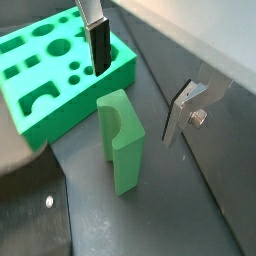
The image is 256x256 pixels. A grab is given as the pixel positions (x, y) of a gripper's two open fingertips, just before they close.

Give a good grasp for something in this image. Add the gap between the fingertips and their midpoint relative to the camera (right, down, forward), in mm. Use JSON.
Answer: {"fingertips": [[93, 121], [151, 147]], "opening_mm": 80, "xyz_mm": [-5, 6, 199]}

